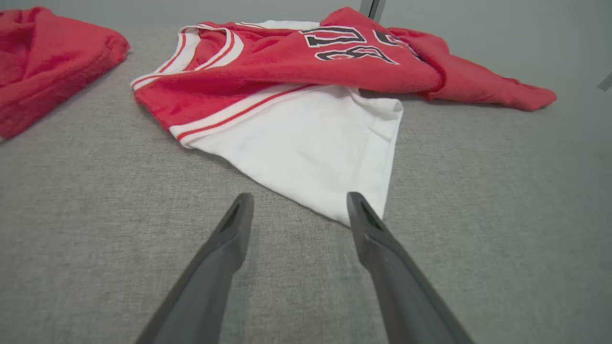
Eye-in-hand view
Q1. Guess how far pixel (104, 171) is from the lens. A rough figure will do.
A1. 13 cm

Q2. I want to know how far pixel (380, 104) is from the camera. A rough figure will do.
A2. 18 cm

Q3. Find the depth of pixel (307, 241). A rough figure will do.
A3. 12 cm

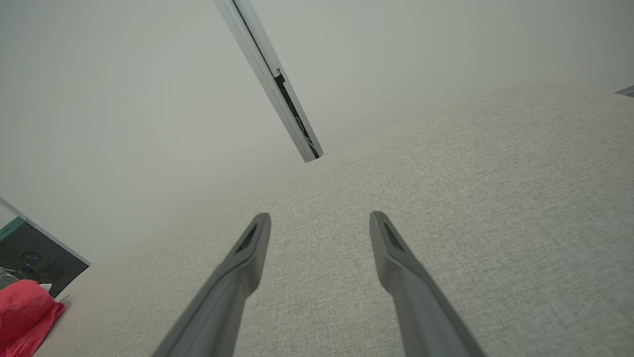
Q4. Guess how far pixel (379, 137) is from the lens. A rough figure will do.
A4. 40 cm

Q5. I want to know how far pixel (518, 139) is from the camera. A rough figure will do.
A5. 25 cm

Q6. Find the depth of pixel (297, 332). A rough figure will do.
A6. 19 cm

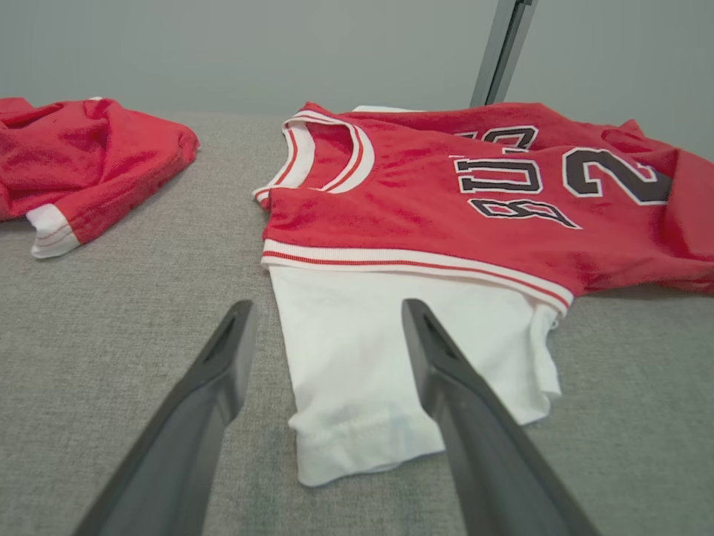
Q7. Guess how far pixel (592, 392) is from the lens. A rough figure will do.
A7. 16 cm

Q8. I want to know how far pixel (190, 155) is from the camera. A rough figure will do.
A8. 28 cm

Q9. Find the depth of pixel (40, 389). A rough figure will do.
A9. 14 cm

